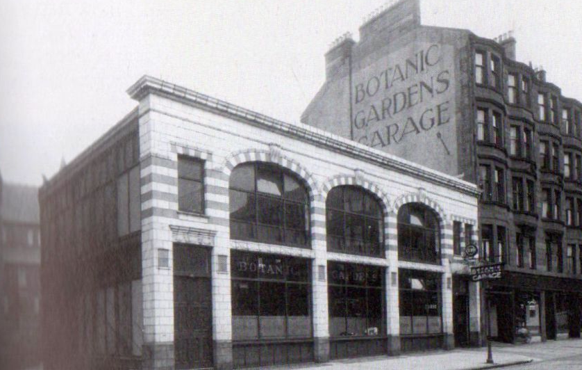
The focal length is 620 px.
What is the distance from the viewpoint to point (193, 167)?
14973mm

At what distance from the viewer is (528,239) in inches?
1177

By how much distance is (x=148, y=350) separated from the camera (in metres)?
13.1

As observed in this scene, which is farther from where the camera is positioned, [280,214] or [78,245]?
[280,214]

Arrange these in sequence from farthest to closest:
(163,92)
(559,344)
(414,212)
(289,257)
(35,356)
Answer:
(559,344), (414,212), (289,257), (163,92), (35,356)

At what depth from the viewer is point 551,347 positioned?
2547 cm

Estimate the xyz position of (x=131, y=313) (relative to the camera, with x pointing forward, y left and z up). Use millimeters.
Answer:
(13113, 3382, -2720)

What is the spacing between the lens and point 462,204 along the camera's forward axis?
25.4 m

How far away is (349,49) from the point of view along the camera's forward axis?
30.9m

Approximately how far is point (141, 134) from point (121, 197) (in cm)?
154

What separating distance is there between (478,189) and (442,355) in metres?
8.36

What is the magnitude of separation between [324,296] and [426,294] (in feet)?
20.4

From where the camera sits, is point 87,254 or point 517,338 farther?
point 517,338

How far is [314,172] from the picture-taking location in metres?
18.6

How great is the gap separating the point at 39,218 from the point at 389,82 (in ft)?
90.6

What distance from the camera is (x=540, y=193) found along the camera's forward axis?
30.9 meters

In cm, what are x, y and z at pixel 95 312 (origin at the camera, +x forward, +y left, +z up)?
(294, 93, -61)

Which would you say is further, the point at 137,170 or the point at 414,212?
the point at 414,212

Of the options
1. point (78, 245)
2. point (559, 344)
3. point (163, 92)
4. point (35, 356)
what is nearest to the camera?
point (35, 356)

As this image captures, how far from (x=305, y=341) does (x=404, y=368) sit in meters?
2.94

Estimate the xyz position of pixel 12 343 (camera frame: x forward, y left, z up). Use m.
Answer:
(1.57, 0.71, -0.40)

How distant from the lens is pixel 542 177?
3104cm

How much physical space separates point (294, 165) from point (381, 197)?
4572 millimetres
